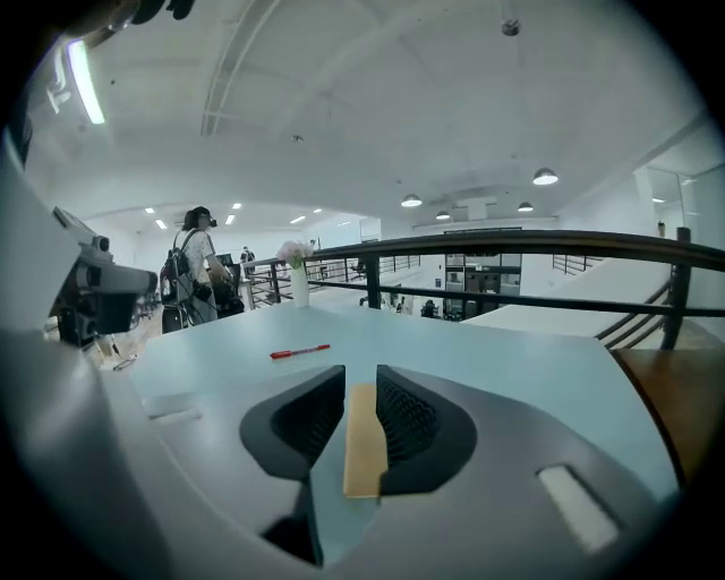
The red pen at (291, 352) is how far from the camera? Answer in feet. Close to 1.2 feet.
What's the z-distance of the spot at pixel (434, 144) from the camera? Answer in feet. Approximately 9.7 feet.
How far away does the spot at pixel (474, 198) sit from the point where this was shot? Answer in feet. 15.6 feet, roughly.
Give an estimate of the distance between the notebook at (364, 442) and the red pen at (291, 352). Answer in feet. Looks like 0.9 feet.
